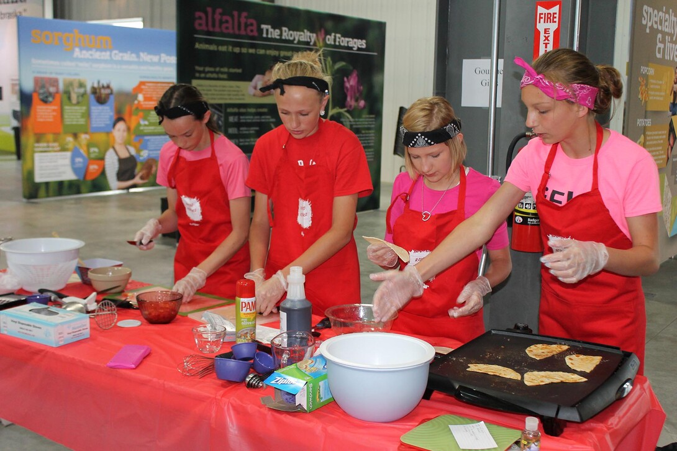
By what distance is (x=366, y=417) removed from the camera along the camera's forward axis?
145 cm

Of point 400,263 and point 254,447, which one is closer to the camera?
point 254,447

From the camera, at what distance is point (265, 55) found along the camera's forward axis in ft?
23.9

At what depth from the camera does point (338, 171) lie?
252 centimetres

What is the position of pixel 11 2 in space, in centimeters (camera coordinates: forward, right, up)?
(1530, -764, 520)

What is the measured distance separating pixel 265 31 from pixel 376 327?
5980 mm

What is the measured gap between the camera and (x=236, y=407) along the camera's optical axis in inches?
62.1

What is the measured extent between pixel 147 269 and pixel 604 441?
5.46 m

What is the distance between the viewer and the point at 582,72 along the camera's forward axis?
6.30 feet

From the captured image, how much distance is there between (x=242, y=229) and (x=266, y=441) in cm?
131

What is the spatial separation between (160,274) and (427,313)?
4.33m

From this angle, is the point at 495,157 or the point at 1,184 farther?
the point at 1,184

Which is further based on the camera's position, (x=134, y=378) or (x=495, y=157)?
(x=495, y=157)

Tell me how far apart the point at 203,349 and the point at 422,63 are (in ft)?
32.9

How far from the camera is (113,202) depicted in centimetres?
985

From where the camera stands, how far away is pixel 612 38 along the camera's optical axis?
10.9 feet

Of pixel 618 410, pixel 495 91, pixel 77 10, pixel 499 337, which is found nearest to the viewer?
pixel 618 410

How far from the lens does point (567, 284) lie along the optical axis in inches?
84.0

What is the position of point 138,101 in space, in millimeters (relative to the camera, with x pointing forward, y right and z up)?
(10250, -3122, 1938)

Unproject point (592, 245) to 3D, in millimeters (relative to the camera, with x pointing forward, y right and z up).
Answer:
(1745, 677, -54)

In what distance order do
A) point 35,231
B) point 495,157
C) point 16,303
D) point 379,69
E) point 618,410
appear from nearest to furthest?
point 618,410 → point 16,303 → point 495,157 → point 35,231 → point 379,69

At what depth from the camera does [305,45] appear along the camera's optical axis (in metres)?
7.94

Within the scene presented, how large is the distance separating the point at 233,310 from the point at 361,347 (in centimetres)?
82
